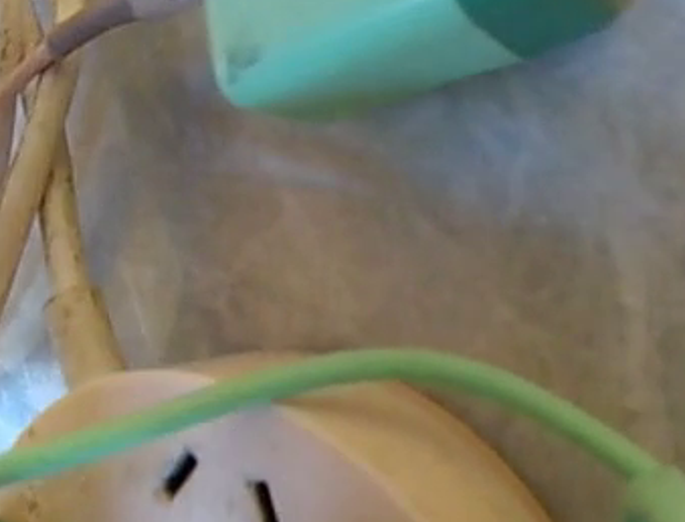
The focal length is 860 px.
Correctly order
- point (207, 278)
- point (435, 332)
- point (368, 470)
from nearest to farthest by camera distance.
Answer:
point (368, 470) < point (435, 332) < point (207, 278)

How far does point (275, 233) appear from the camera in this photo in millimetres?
126

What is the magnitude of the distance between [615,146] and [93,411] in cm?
7.3

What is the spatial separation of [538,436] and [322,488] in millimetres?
31

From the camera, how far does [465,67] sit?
0.097 meters

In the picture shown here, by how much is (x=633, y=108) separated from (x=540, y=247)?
0.068ft

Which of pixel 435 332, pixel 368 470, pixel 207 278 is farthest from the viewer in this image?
pixel 207 278

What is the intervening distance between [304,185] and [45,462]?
53 mm

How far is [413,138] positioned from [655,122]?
1.28 inches

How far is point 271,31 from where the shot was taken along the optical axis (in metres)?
0.092

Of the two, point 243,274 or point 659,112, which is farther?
point 243,274

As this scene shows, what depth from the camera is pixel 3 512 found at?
0.380 ft

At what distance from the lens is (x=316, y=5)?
0.291ft

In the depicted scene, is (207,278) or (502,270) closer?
(502,270)

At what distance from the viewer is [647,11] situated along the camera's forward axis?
9.5 centimetres

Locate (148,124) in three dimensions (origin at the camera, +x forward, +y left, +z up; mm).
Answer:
(142, 34, 24)

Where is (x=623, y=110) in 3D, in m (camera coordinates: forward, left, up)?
(0.097, -0.033, 0.019)

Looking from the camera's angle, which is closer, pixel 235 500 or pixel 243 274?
pixel 235 500

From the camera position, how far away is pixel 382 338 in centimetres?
11.6

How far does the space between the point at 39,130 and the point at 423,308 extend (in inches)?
2.85

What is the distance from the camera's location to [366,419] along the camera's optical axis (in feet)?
0.309

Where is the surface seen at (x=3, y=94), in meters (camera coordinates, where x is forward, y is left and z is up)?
(0.138, 0.061, 0.031)

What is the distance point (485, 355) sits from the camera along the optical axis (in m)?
0.107
